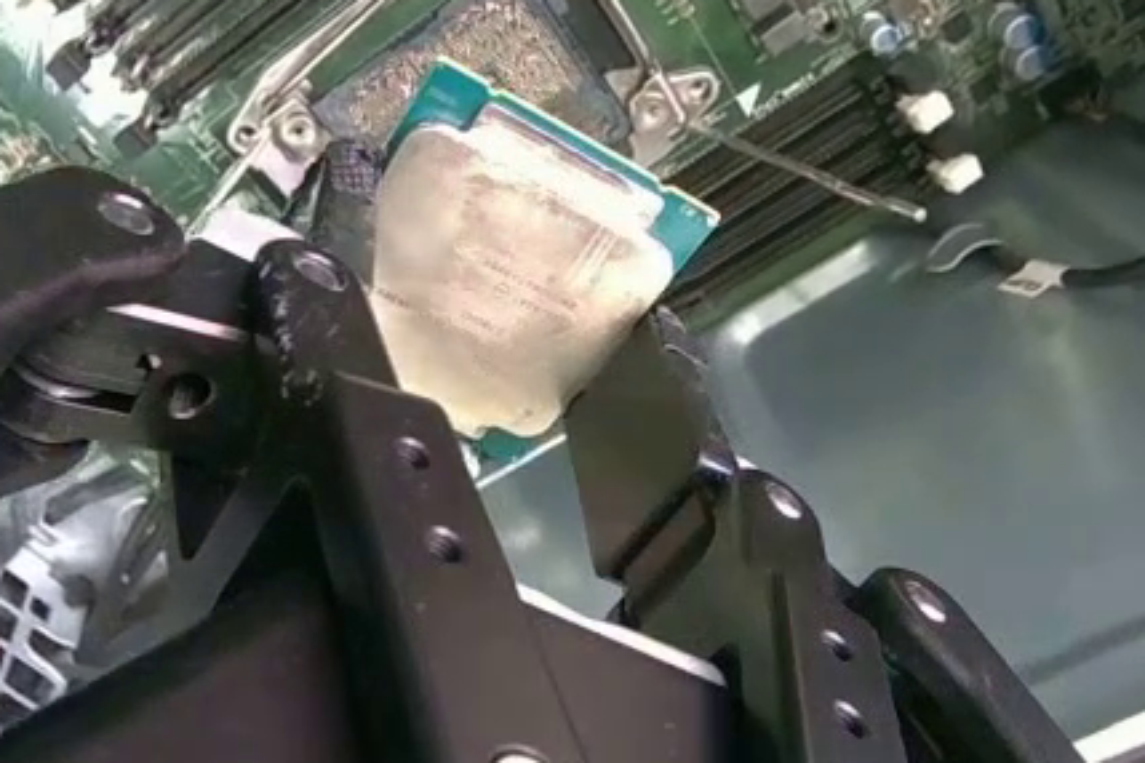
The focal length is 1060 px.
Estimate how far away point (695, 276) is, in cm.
28.1
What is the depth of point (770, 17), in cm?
24.3
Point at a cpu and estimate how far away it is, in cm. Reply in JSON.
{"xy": [516, 262], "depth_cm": 14.4}
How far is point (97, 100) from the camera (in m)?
0.23
